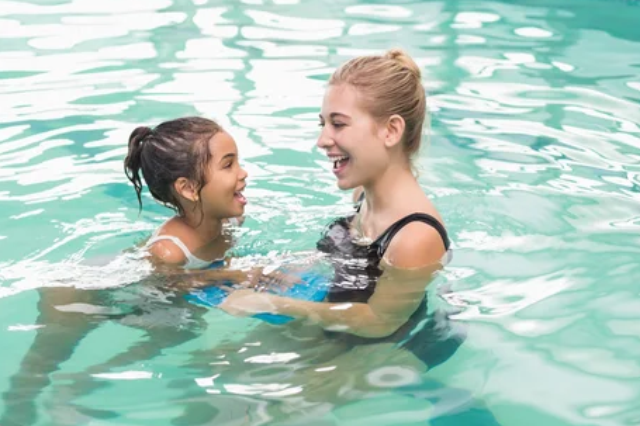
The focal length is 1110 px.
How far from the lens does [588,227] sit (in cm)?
477

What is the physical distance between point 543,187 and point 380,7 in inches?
170

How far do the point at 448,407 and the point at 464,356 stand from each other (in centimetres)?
34

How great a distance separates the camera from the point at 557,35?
8135 millimetres

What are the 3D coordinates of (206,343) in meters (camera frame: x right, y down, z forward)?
(-0.38, 0.44, 3.73)

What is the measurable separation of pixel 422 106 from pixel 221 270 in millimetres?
918

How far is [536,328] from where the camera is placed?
12.8 ft

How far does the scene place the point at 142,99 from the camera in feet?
22.3

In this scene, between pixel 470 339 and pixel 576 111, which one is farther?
pixel 576 111

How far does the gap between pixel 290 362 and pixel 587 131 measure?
3.04 meters

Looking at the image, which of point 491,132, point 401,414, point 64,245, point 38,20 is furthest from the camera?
point 38,20

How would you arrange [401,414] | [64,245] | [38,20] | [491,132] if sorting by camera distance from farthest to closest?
[38,20], [491,132], [64,245], [401,414]

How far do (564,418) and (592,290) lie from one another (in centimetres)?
96

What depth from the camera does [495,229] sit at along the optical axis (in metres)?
4.73

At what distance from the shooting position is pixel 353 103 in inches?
149

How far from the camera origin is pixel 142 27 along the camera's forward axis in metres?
8.65

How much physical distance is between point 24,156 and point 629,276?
3.13m

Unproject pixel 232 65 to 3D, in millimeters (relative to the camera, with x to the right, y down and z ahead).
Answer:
(-584, -988, 7437)

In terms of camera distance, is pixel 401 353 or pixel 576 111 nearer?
pixel 401 353

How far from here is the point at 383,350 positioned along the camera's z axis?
3.61 meters

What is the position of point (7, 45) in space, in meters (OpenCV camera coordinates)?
(-2.31, -1.24, 8.15)

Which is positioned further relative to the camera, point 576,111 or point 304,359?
point 576,111

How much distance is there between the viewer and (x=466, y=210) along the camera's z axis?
4.97 meters
